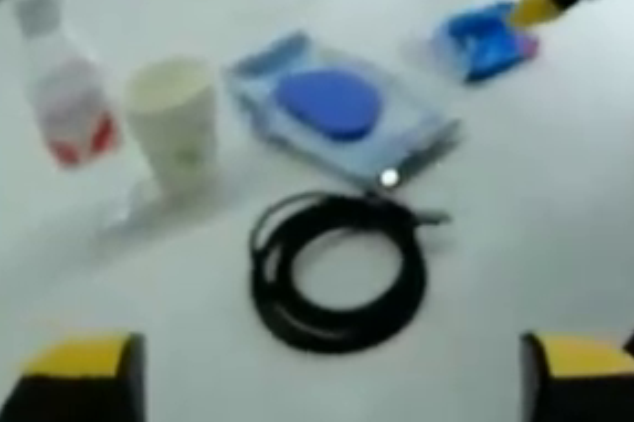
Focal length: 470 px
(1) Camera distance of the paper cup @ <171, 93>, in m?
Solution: 0.300 m
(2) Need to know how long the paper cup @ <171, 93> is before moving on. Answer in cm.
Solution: 10.1 cm
